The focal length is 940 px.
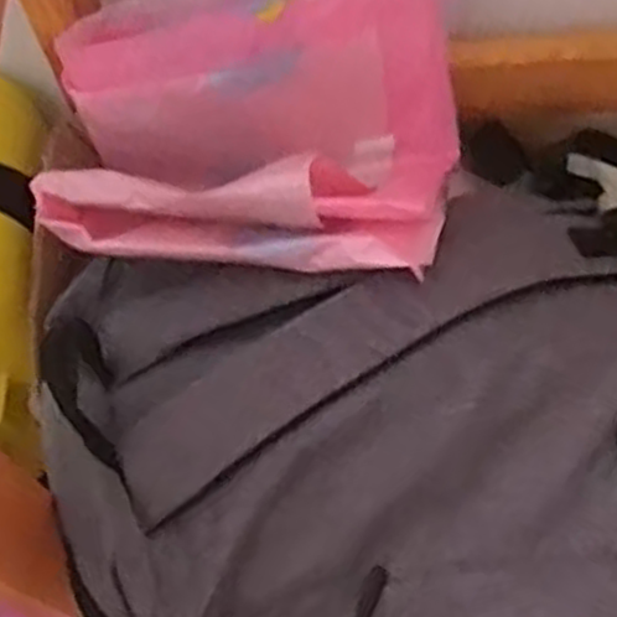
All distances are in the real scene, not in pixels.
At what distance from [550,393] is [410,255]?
0.117 metres

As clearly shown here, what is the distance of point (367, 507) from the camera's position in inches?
21.33

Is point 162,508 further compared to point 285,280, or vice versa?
point 285,280

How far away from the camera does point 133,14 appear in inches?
23.37

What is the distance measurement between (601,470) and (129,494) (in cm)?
27.6

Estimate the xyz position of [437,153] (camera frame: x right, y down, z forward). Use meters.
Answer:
(0.097, -0.117, 0.712)

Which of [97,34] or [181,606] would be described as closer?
[181,606]

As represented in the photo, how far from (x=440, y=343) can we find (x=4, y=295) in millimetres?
339

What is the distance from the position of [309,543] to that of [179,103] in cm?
28.8

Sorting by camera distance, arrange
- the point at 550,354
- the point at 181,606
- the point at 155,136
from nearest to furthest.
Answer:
the point at 181,606
the point at 550,354
the point at 155,136

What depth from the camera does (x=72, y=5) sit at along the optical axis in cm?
62.6

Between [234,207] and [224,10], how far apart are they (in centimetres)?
12.3

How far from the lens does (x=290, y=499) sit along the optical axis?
1.722ft

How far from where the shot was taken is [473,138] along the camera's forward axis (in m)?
0.747

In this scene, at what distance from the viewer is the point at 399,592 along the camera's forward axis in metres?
0.539

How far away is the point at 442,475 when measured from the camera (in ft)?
1.800

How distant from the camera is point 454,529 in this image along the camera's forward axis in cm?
54.8

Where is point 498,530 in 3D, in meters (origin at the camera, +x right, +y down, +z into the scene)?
(0.111, 0.130, 0.548)

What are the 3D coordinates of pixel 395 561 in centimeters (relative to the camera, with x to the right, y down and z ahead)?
(5.1, 14.7, 54.6)

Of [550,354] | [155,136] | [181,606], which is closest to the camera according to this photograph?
[181,606]

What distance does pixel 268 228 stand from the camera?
0.570 meters

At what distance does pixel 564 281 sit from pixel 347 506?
196 millimetres

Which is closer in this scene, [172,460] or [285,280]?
[172,460]
